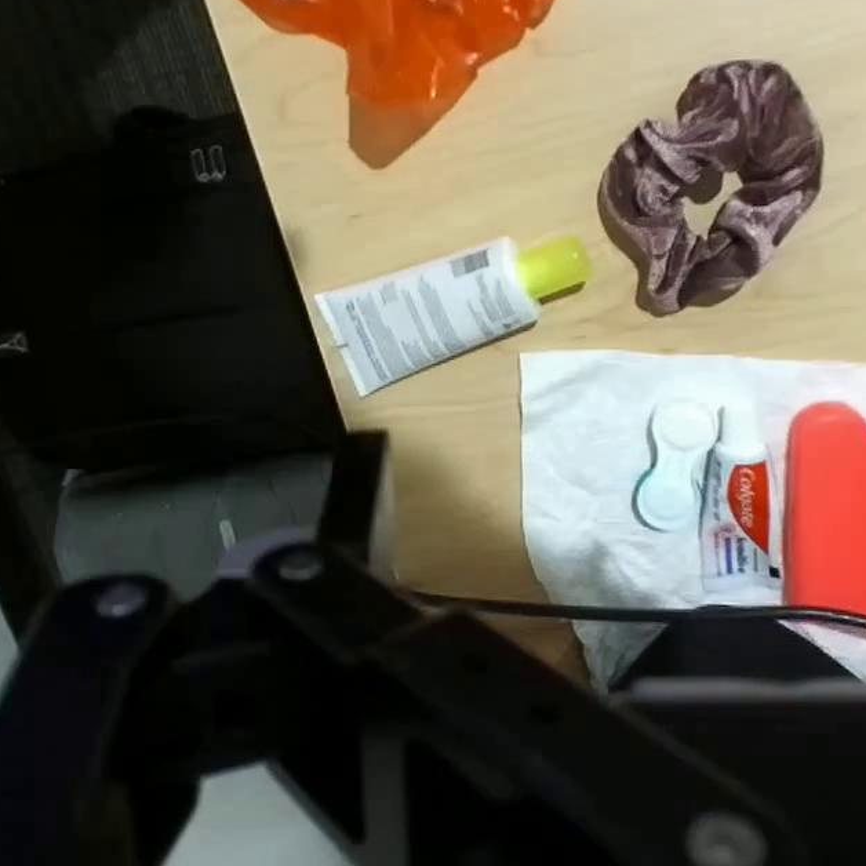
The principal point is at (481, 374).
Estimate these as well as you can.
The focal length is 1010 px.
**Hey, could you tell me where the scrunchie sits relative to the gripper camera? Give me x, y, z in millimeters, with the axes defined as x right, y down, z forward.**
(105, -83, 447)

